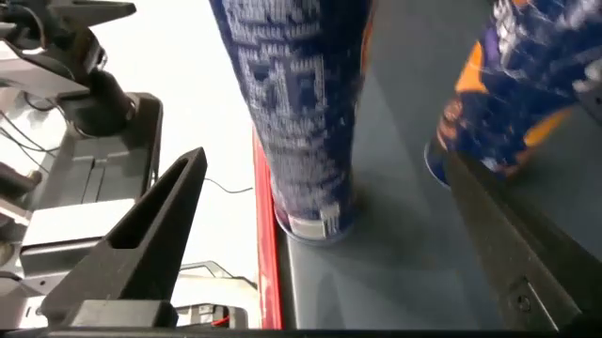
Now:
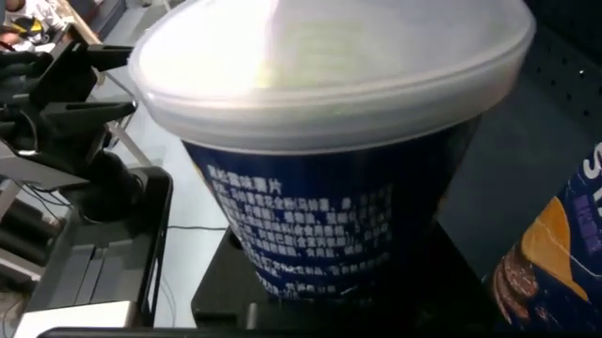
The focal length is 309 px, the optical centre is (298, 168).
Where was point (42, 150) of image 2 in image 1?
[48, 48]
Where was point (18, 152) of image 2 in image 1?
[21, 52]
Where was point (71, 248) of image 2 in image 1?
[72, 159]
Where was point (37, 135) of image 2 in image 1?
[43, 31]
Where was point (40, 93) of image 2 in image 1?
out of view
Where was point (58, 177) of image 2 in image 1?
[58, 84]
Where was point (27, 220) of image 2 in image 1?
[0, 172]
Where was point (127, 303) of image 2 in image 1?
[132, 200]
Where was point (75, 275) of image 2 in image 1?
[79, 182]
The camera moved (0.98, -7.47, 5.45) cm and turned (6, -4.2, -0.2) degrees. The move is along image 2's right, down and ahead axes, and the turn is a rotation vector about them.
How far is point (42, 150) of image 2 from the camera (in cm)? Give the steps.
In image 1: (48, 48)
Lens distortion: small
Corrected for the turn = (48, 48) rotated by (-6, 4.2, 0.2) degrees = (91, 88)
Shift in y = 88 − 150 = -62 px
Pixels from centre = 88 − 168 = -80 px
Depth = (focal length × move down − pixels from centre × move ahead) ÷ shift = (309 × (-7.47) − (-80) × 5.45) ÷ (-62) = (-2308.23 − (-436)) ÷ (-62) = -1872.23 ÷ (-62) = 30.2 cm
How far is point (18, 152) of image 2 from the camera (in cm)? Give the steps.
In image 1: (21, 52)
Lens distortion: small
Corrected for the turn = (21, 52) rotated by (-6, 4.2, 0.2) degrees = (67, 92)
Shift in y = 92 − 152 = -60 px
Pixels from centre = 92 − 168 = -76 px
Depth = (focal length × move down − pixels from centre × move ahead) ÷ shift = (309 × (-7.47) − (-76) × 5.45) ÷ (-60) = (-2308.23 − (-414.2)) ÷ (-60) = -1894.03 ÷ (-60) = 31.6 cm
